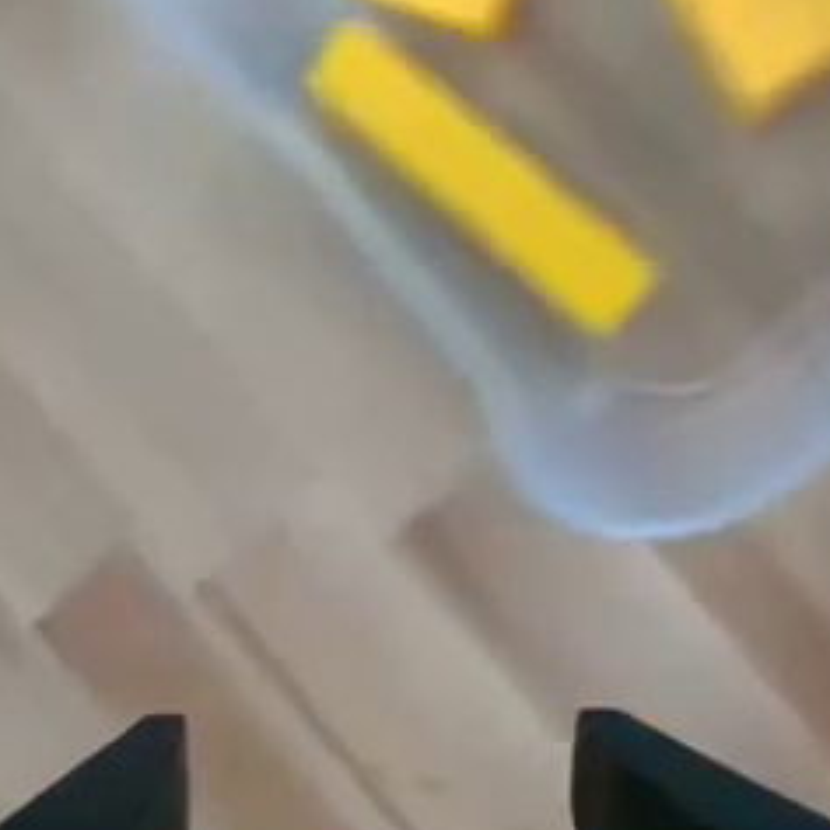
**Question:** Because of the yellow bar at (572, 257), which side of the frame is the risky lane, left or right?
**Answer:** right

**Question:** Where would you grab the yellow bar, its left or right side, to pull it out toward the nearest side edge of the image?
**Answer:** right

